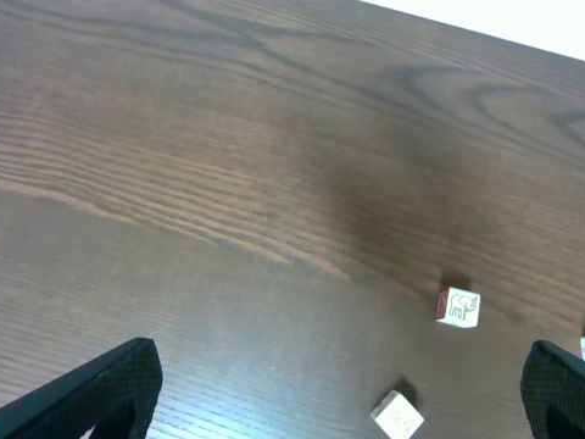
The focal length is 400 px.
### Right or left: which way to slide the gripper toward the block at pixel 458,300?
Right

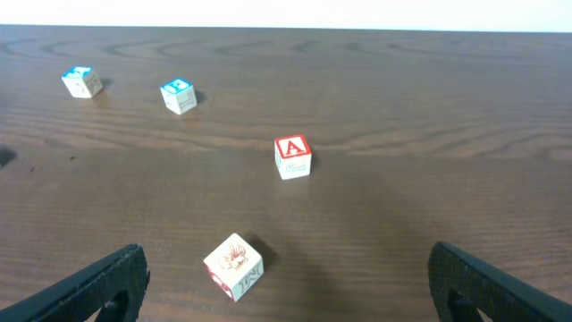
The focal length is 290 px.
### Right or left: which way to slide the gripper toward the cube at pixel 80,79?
Left

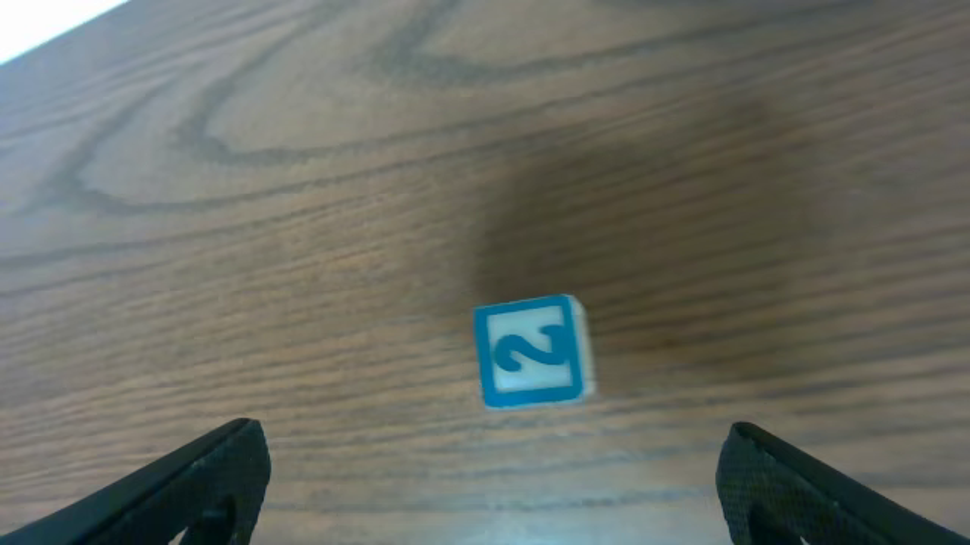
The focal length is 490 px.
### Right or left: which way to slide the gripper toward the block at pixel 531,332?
Right

